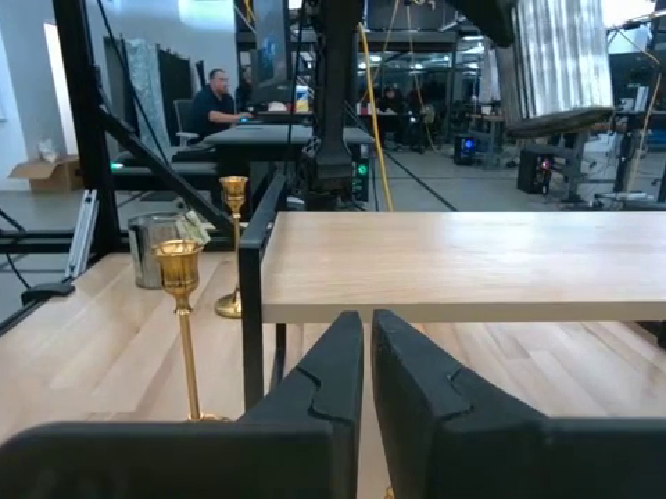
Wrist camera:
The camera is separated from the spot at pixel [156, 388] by 15.7 inches.
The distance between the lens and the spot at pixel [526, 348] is 18.7 inches.
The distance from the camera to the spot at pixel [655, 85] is 116.4 inches.
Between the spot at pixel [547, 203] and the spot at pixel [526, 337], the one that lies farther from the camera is the spot at pixel [547, 203].
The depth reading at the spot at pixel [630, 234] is 14.1 inches.
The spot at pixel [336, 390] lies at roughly 2.6 inches from the camera.
